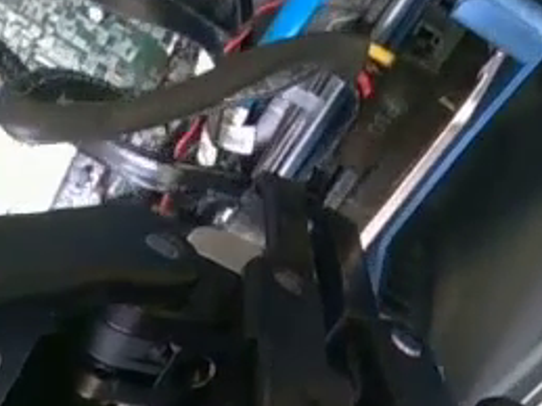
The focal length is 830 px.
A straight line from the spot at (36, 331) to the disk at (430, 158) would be ninety-two millimetres long.
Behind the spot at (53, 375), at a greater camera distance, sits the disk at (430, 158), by fifty-eight millimetres.
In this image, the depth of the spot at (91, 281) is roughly ninety-eight millimetres.
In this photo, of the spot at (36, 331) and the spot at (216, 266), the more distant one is the spot at (216, 266).
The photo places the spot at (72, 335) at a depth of one hundred five millimetres.
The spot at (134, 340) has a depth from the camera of one hundred six millimetres.
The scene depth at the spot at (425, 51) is one hundred fifty-one millimetres.
